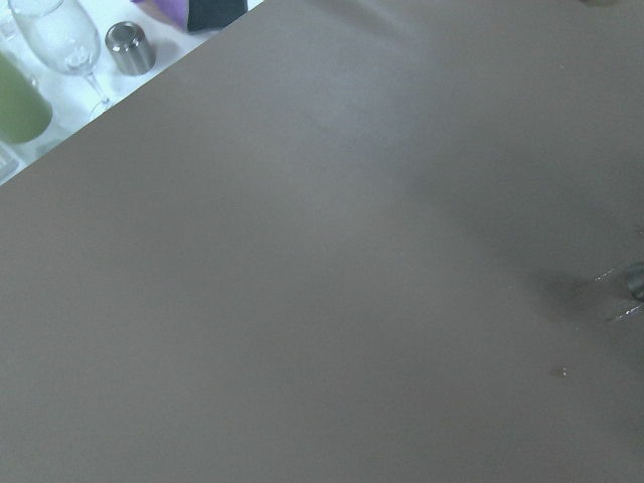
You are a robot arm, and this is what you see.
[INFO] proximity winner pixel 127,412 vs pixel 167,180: pixel 127,412
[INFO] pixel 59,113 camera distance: 57.4 cm
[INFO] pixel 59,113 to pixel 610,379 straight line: 66.3 cm
